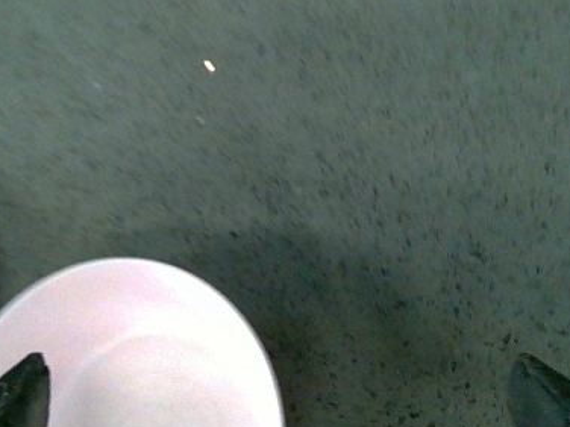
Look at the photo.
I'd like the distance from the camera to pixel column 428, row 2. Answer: Approx. 26.4cm.
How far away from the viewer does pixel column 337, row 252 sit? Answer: Approx. 22.4cm.
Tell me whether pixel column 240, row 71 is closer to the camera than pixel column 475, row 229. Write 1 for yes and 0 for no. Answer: 0
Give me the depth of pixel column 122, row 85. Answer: Approx. 28.2cm.
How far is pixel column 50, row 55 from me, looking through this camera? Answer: Approx. 30.1cm.
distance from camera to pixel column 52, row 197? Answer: Approx. 26.3cm.
